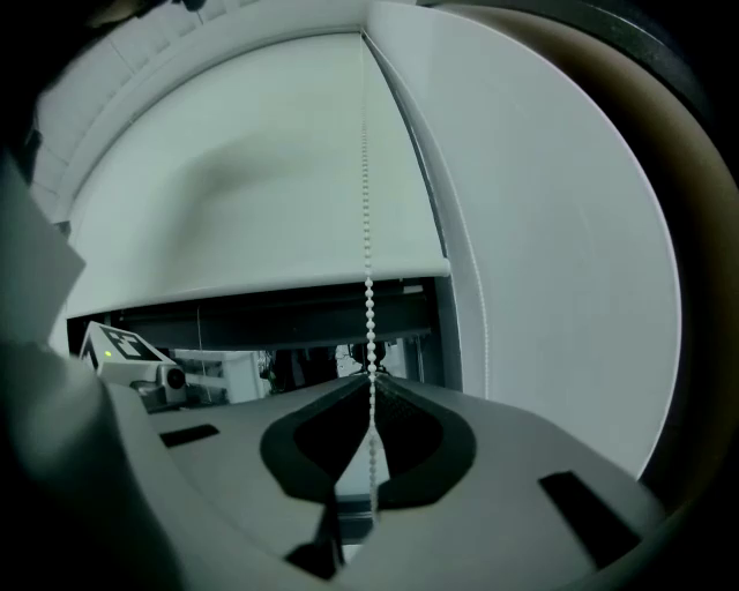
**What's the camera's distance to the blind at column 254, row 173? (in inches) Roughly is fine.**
8in

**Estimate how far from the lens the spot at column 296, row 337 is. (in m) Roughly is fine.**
0.28m

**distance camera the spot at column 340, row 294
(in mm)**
274mm

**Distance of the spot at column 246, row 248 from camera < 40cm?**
yes

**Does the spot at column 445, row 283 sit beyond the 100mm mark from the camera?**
yes

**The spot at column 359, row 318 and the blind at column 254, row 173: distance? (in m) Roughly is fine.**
0.29m

